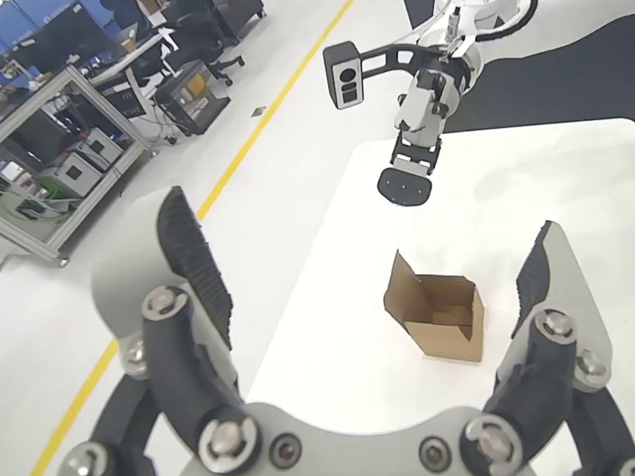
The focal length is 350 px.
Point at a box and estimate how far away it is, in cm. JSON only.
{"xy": [441, 311], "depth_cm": 55.3}
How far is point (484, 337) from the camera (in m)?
0.506
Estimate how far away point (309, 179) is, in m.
2.046
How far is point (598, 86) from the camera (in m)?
1.188
